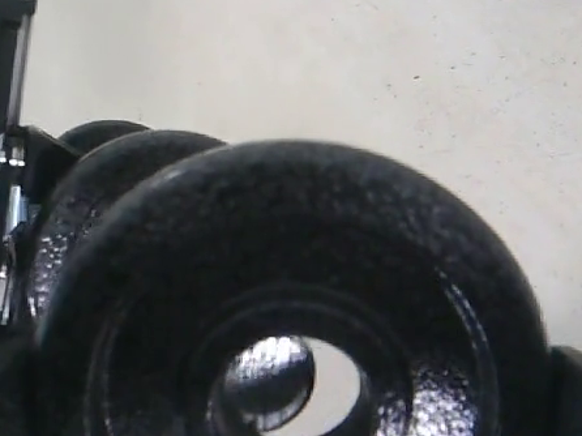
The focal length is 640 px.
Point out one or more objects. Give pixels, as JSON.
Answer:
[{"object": "dumbbell bar", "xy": [266, 383]}]

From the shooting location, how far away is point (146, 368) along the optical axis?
92 millimetres

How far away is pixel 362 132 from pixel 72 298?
1.053ft

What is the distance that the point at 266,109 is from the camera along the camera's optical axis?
44.9 cm

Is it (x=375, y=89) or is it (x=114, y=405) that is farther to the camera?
(x=375, y=89)

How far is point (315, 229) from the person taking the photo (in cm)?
9.0

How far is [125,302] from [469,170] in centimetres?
28.6

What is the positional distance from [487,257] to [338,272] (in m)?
0.022

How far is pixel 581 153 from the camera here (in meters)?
0.315

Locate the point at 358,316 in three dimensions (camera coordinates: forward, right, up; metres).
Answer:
(0.093, 0.010, -0.014)

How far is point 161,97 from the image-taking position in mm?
521

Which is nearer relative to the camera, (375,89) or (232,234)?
(232,234)

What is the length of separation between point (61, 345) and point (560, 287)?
0.268m

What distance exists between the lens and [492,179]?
1.111ft

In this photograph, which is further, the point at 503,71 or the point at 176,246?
the point at 503,71

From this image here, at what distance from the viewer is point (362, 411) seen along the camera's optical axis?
95 millimetres

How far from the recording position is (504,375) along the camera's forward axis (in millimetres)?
94

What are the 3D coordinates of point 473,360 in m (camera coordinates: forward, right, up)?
(0.094, 0.026, -0.021)
